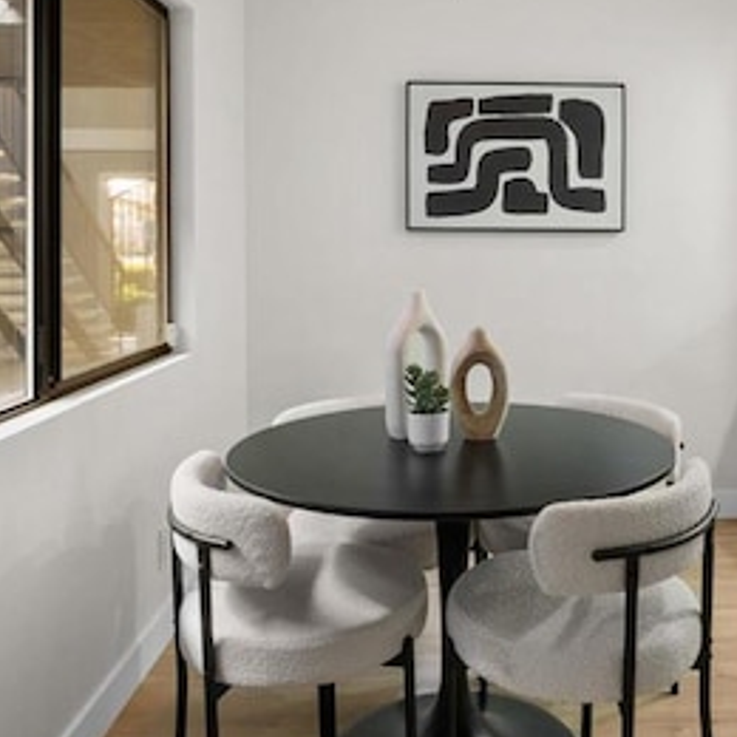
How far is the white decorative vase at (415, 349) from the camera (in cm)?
229.9
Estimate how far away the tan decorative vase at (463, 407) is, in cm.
227.0
